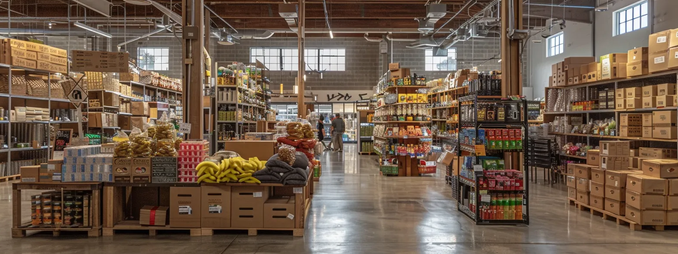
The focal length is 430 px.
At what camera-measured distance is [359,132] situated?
56.4 feet

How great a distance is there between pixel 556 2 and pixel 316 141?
1117 cm

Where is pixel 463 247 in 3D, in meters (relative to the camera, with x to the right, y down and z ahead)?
(1.29, 1.25, 4.42)

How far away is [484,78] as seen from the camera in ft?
19.5

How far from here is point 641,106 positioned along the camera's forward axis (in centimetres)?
657

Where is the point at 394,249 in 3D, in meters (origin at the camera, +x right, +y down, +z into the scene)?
(0.56, 1.25, 4.36)

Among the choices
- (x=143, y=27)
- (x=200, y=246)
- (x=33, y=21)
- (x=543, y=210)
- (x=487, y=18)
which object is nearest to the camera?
(x=200, y=246)

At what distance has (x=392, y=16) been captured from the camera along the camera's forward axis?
50.5 ft

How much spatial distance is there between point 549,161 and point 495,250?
17.4 feet

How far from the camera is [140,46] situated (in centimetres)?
2083

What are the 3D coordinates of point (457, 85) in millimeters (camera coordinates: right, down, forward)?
(3162, -1111, 11303)

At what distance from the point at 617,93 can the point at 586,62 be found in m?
1.72

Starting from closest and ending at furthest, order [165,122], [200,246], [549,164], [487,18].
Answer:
[200,246] → [165,122] → [549,164] → [487,18]

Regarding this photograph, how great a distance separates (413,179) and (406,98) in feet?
7.06

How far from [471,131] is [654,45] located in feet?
10.4

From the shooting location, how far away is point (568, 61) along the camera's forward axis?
877 centimetres

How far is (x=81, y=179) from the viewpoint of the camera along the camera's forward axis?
4.92m

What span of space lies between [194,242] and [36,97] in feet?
25.1

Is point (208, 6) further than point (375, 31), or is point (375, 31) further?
point (375, 31)

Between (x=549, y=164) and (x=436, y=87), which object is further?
(x=436, y=87)

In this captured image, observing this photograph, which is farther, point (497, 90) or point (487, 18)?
point (487, 18)

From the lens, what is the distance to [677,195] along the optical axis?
508 cm

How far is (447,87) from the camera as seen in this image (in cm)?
1243
